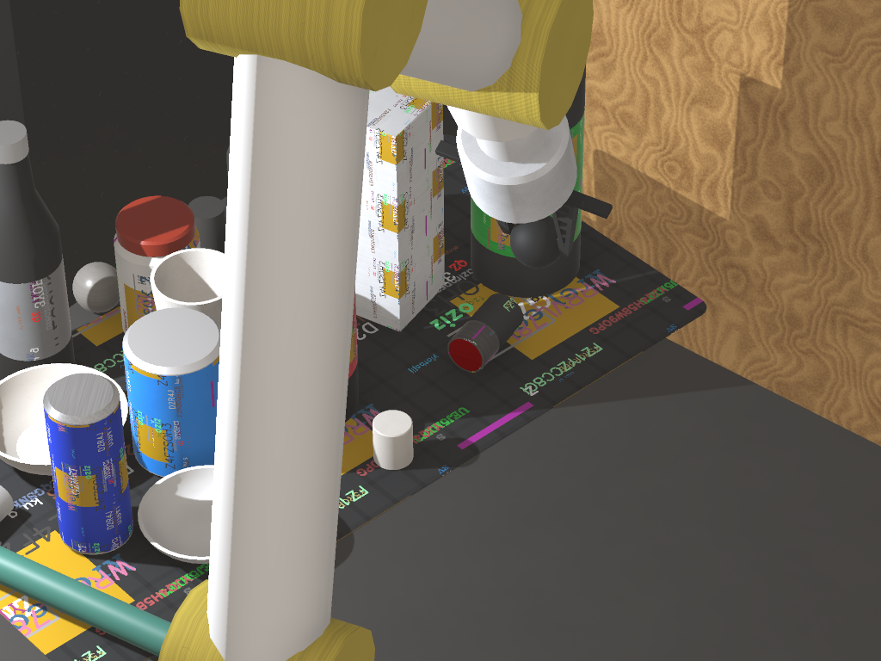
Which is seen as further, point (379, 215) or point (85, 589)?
point (379, 215)

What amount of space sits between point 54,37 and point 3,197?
72.61 inches

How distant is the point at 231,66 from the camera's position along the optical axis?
3841mm

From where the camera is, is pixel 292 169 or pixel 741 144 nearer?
pixel 292 169

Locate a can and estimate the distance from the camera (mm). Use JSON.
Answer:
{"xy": [173, 388], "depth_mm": 2065}

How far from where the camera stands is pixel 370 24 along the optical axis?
4.901ft

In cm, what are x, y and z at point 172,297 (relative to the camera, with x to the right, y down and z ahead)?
(-20.3, -2.5, 218.2)

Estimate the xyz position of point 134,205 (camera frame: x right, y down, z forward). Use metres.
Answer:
(-0.234, -0.096, 2.201)

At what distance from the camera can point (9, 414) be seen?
85.07 inches

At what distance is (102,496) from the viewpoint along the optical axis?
79.88 inches

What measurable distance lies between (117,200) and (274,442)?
6.648 feet

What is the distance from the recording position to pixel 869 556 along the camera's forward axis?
6.767 ft

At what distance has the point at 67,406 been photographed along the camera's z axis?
1.99 metres

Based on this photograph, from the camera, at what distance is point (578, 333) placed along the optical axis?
2.25m

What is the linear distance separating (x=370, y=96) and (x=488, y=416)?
0.843ft

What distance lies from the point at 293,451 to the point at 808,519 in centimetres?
57.8

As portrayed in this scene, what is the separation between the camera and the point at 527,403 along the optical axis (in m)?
2.19

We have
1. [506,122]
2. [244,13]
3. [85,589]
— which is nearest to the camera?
[244,13]
